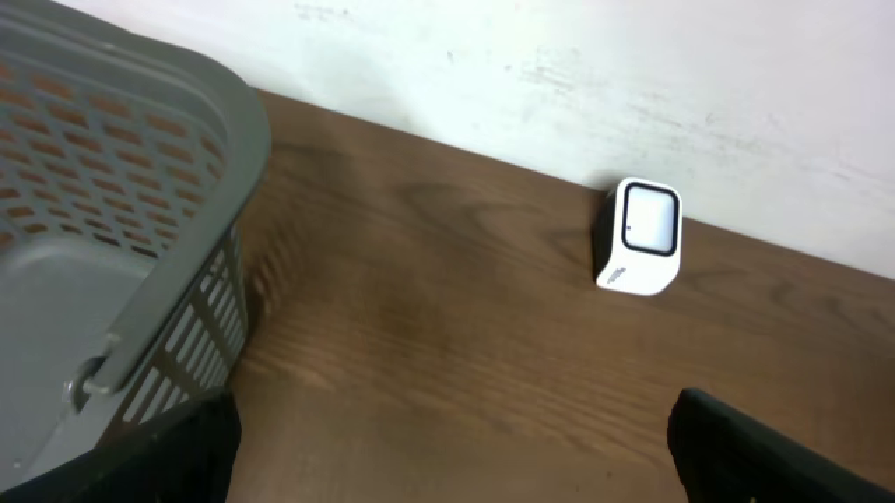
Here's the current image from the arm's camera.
gripper pushed 10 cm where it points... still short of the grey plastic basket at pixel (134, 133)? (yes/no)
Yes.
I'm trying to aim at the grey plastic basket — tell me the sideways and up/down shift. Reply in plain English.
21.9 cm left and 0.9 cm up in the gripper's own frame.
